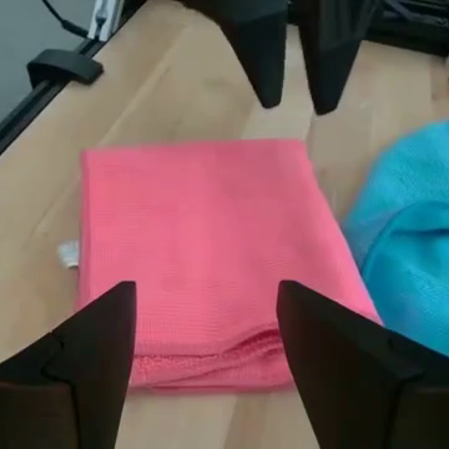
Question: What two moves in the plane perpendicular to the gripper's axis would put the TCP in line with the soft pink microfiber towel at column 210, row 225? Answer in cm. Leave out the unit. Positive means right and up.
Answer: (0.9, -2.2)

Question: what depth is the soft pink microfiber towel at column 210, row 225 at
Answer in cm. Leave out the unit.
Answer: 22.5

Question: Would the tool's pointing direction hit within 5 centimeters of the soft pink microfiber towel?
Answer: Yes

